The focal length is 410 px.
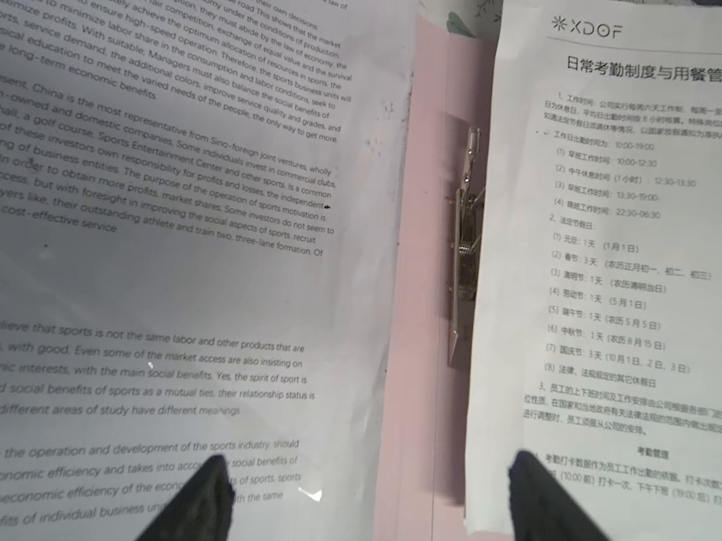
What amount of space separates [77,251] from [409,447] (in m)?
0.171

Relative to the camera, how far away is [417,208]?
0.765 ft

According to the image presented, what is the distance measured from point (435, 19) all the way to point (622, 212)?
0.532 feet

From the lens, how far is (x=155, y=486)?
0.536 ft

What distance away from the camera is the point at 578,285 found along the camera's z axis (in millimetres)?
226

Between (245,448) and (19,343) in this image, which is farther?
(245,448)

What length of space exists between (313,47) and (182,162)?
92 millimetres

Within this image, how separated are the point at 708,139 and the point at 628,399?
0.145 m

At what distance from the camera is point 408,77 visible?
236mm

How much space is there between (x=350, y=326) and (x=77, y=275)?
0.115 meters

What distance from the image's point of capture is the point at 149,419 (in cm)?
16.4

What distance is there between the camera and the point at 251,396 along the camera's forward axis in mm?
182

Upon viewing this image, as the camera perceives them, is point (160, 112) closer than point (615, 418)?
Yes

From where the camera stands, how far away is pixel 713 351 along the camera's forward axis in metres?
0.217

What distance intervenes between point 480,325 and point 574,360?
2.13 inches

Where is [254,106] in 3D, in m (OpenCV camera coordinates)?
(-0.051, -0.074, 0.195)

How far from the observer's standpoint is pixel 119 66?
16.8cm

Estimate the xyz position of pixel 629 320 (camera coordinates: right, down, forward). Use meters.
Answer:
(0.145, 0.025, 0.222)

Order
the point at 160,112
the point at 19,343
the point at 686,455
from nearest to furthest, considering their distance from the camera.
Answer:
1. the point at 19,343
2. the point at 160,112
3. the point at 686,455

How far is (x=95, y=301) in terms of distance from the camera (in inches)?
6.24

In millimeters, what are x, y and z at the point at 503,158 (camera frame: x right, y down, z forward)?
(81, -60, 230)

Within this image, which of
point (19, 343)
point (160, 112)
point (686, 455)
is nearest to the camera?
point (19, 343)

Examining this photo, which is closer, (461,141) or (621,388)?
(621,388)
